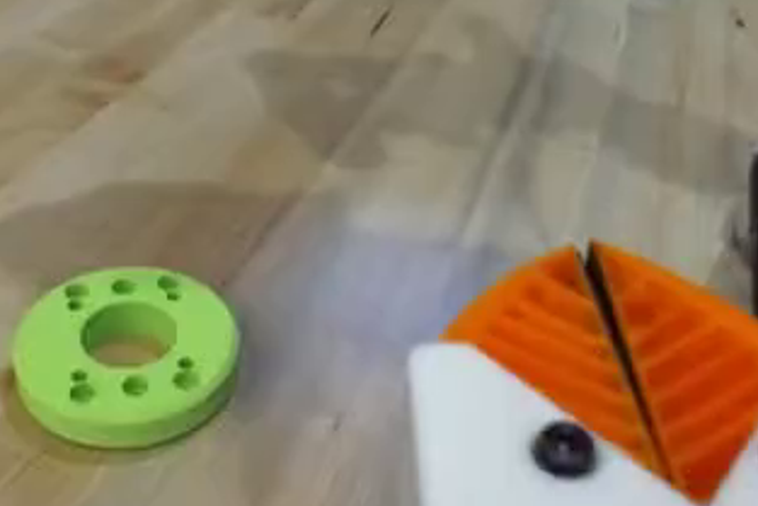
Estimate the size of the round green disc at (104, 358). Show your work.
Physical size ≈ 8.5 cm
Edge pixels: (13, 358), (236, 358)
Size in the image = 236 − 13 = 223 px
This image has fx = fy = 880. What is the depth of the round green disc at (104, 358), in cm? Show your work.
Distance from the camera = focal length × physical size / size in the image = 880 × 8.5 / 223 = 33.5 cm
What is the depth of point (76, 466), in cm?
32.7
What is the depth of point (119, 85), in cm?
54.4
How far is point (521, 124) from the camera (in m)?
0.574
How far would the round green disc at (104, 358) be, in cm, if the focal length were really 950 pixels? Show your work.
Distance from the camera = focal length × physical size / size in the image = 950 × 8.5 / 223 = 36.2 cm
